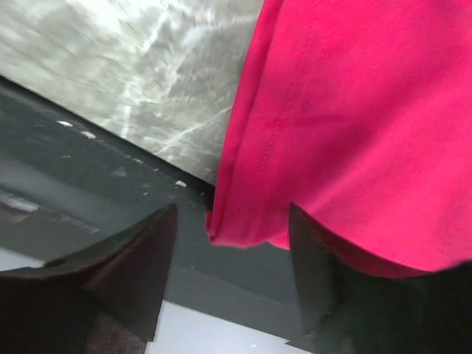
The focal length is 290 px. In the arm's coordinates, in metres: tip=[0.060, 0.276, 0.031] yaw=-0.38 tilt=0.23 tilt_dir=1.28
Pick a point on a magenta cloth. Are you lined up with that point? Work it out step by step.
Magenta cloth: pixel (349, 128)
Spot straight below the gripper: (232, 201)
Gap right in the image ≈ 0.057 m
Gap up in the image ≈ 0.039 m
Image right, in the arm's axes = (cos(yaw), sin(yaw)) = (cos(-0.38), sin(-0.38)) = (0.929, -0.371)
Image up, in the arm's axes = (-sin(yaw), cos(yaw)) = (0.371, 0.929)
Move = gap right · image right + gap up · image up = 0.057 · (0.929, -0.371) + 0.039 · (0.371, 0.929) = (0.067, 0.015) m
Target = tip + move = (0.060, 0.276) + (0.067, 0.015) = (0.127, 0.291) m
Distance to move = √(0.067² + 0.015²) = 0.069 m
Lined up (within 0.02 m)? 0.069 ≥ 0.02, so no
